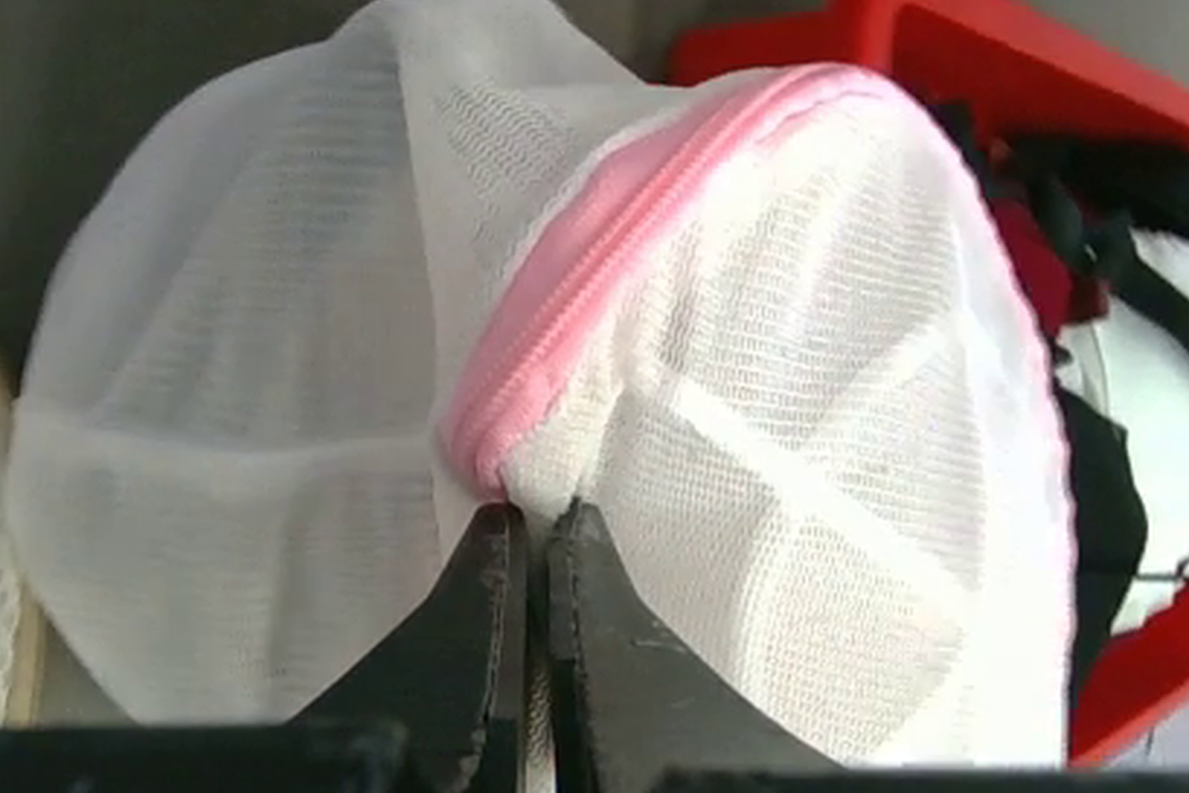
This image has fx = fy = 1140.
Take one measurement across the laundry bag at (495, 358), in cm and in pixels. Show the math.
True size ≈ 17.4 cm
Endpoints: (39, 329), (1051, 395)
Apparent size = √((1051 - 39)² + (395 - 329)²) = 1014 px
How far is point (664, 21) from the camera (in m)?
0.34
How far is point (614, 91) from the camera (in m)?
0.14
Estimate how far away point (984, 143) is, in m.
0.46
